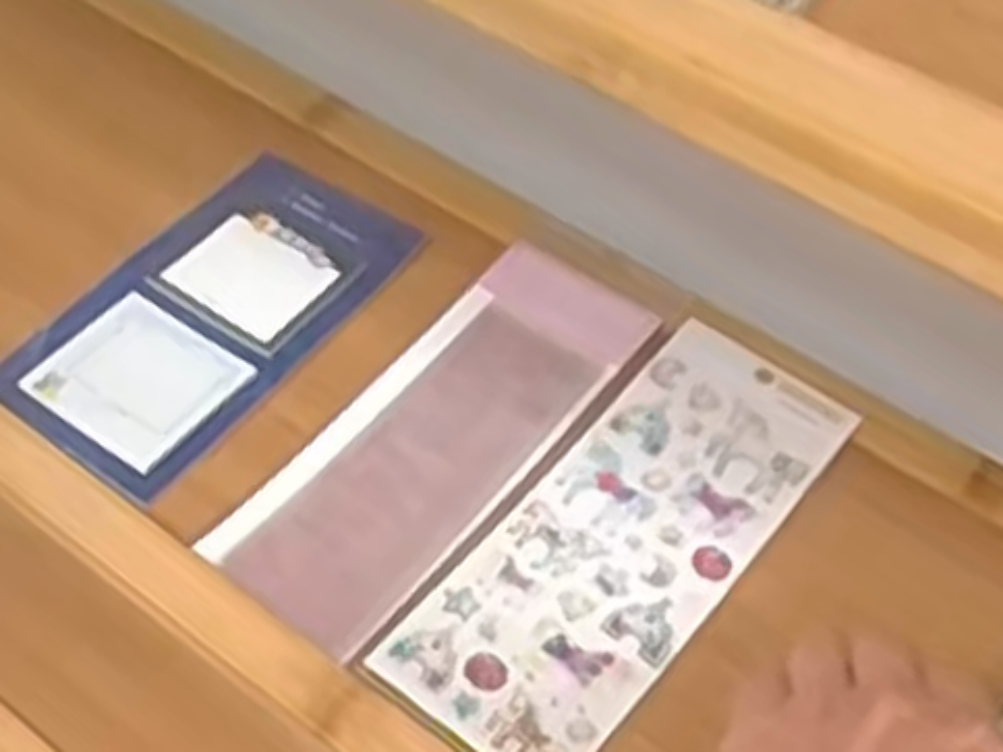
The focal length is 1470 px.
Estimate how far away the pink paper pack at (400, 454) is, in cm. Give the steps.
Edges: (583, 274), (269, 611)
Actual size ≈ 16.0 cm
Size in pixels = √((583 - 269)² + (611 - 274)²) = 461 px
Distance from the camera = focal length · actual size / size in pixels = 1470 · 16.0 / 461 = 51.0 cm
